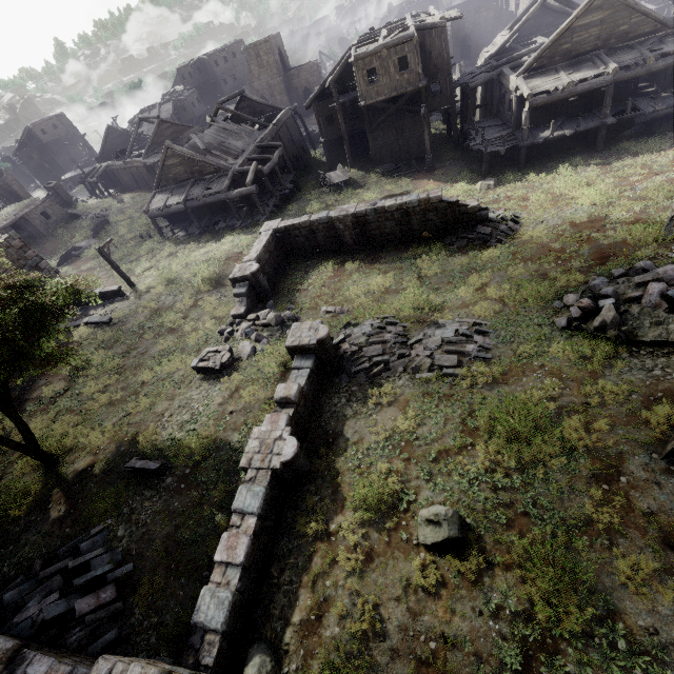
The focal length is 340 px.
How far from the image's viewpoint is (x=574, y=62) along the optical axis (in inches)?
840

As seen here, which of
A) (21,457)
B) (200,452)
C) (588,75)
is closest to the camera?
(200,452)

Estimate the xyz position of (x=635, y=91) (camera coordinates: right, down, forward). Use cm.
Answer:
(1950, -1606, 2202)

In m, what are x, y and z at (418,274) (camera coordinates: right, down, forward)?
(4.18, -3.21, 17.25)

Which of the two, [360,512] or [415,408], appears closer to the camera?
[360,512]

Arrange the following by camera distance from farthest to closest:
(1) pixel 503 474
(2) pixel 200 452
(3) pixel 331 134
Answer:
(3) pixel 331 134 > (2) pixel 200 452 > (1) pixel 503 474

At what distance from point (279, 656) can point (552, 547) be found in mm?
6105

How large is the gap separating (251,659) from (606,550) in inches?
289

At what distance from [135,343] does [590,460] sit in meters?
20.1

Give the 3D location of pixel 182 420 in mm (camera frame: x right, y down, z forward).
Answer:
(-6080, 3300, 13281)

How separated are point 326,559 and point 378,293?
11.8m

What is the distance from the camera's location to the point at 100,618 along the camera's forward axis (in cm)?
834

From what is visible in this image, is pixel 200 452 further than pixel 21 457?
No

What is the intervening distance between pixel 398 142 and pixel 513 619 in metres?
33.2

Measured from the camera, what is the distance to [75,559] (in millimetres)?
9500

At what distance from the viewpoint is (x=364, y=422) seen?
1117 centimetres

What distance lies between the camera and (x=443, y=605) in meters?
6.64

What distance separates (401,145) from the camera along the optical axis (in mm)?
30422

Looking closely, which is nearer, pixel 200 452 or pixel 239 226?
pixel 200 452

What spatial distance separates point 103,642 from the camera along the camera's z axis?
796 cm

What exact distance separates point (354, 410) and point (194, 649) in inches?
282

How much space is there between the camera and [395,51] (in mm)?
24359

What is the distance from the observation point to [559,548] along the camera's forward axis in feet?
22.0
